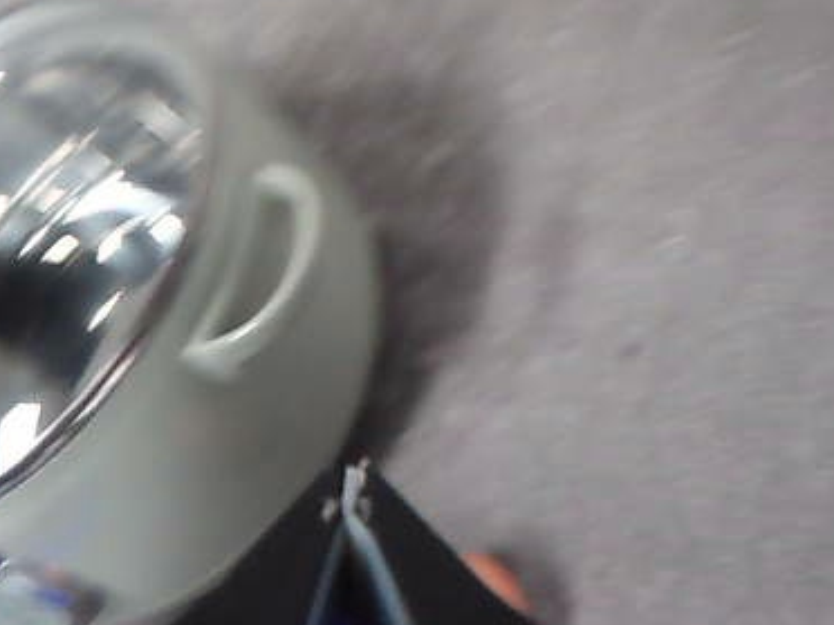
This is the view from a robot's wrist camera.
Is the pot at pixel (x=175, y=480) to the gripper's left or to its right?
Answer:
left
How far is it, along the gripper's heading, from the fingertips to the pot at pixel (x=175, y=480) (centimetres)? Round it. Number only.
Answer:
18
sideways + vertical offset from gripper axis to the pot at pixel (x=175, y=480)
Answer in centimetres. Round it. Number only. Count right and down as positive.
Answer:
(-6, 11)
